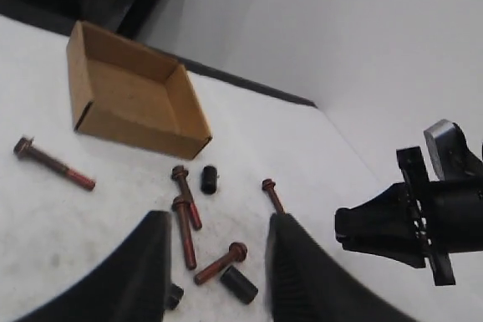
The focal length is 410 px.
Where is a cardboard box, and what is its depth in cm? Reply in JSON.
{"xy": [133, 94], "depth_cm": 52.8}
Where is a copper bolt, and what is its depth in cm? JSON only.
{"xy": [180, 205], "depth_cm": 41.3}
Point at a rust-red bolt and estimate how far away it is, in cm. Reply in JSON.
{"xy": [268, 186], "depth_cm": 54.4}
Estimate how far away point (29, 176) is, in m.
0.346
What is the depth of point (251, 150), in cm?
61.5
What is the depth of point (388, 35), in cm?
84.2
